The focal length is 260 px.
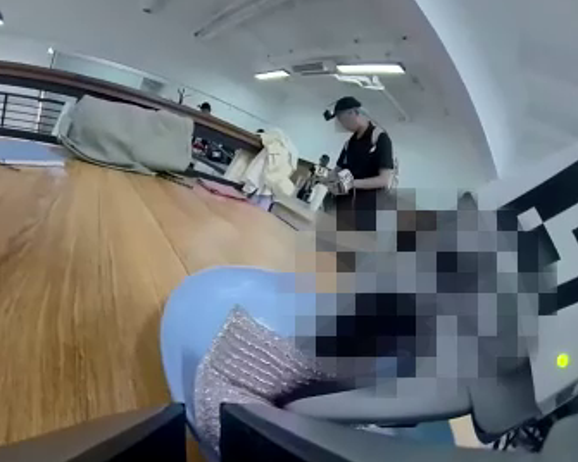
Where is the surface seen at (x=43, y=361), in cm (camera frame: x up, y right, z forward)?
(-6.8, -12.9, 8.7)

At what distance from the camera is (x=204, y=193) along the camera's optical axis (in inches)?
28.38

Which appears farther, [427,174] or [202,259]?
[427,174]

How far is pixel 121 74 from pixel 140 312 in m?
5.90

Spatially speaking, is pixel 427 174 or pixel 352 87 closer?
pixel 427 174

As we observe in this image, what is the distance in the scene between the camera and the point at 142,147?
0.62 m

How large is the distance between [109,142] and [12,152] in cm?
23.9

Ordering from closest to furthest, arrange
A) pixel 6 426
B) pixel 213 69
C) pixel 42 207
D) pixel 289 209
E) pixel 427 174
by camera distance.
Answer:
pixel 6 426 → pixel 42 207 → pixel 289 209 → pixel 427 174 → pixel 213 69

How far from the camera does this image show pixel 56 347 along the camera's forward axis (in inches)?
3.90

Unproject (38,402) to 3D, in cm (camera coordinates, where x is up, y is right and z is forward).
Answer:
(-8.0, -11.4, 6.7)

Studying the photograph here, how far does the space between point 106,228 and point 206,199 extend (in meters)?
0.41

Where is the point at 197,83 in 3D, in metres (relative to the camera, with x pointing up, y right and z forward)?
(3.097, -1.678, 4.881)

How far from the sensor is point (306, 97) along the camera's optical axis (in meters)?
5.43

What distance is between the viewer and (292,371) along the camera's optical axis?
0.14 meters

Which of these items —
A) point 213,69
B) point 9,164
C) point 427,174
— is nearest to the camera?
point 9,164

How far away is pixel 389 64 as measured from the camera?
332.1cm

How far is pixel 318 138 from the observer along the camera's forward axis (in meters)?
5.24

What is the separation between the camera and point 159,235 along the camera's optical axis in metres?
0.32

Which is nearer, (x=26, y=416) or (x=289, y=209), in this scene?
(x=26, y=416)

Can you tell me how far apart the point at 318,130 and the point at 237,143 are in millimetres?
4533

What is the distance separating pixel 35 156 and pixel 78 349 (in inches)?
21.39

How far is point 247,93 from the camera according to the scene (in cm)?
545.2

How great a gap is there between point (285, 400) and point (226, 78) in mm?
6100
